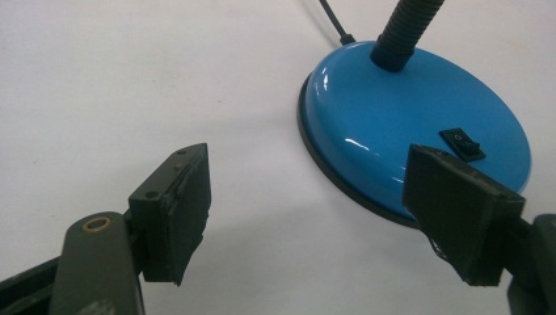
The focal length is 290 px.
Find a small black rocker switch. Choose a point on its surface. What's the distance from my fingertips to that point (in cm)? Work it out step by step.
Where the fingertips would meet: at (303, 162), depth ≈ 11.2 cm
Small black rocker switch: at (463, 143), depth ≈ 14.6 cm
Forward = object depth − fingertip depth = 14.6 − 11.2 = 3.4 cm
Right of the fingertips ≈ 8.6 cm
Down from the fingertips ≈ -0.9 cm
Distance = √(forward² + right² + down²) = √(3.4² + 8.6² + (-0.9)²) = 9.3 cm
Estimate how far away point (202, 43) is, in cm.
20.7
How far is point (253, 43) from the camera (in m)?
0.217
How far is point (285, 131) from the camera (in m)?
0.167
